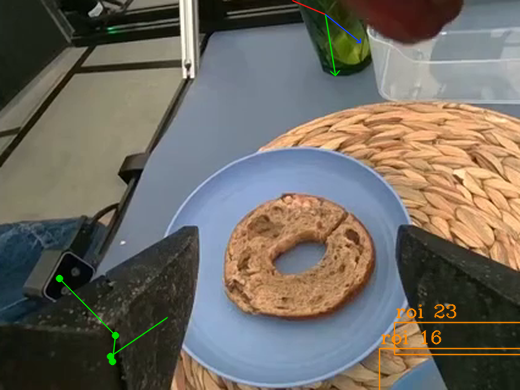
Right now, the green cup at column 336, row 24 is 36 cm from the gripper tips.
